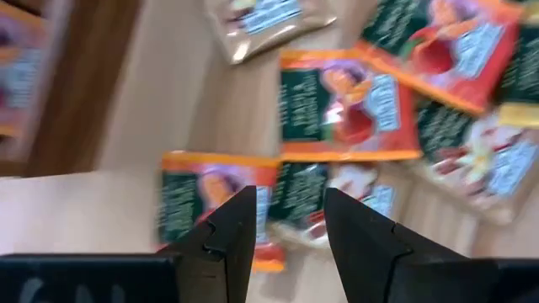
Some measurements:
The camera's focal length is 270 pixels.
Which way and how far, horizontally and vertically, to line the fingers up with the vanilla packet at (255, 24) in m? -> left by 0.020 m, then up by 0.072 m
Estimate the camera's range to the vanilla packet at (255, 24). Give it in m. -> ~0.160 m
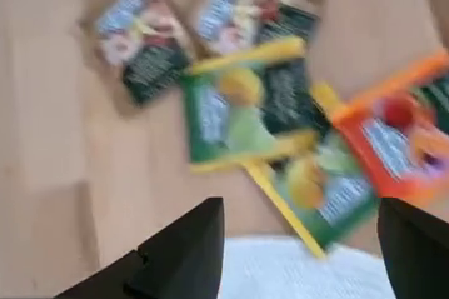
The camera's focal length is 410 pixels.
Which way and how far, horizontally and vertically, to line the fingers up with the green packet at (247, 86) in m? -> left by 0.024 m, then up by 0.004 m
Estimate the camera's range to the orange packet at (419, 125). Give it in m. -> ~0.216 m
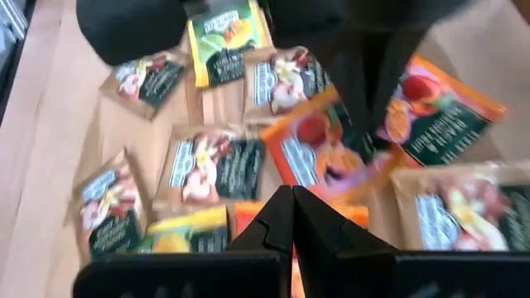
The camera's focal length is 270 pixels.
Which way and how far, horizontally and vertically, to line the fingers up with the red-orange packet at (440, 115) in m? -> right by 0.093 m, then up by 0.018 m
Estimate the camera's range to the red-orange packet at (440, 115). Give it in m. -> ~0.161 m
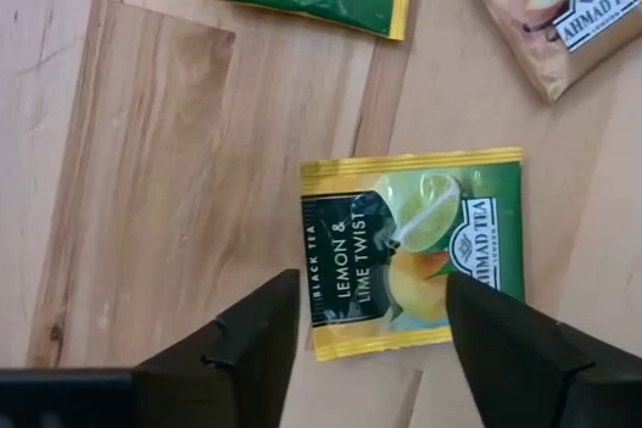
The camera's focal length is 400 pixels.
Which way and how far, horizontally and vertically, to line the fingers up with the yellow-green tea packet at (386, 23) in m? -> right by 0.003 m, then up by 0.073 m
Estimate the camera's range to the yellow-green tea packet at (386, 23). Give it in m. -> ~0.129 m
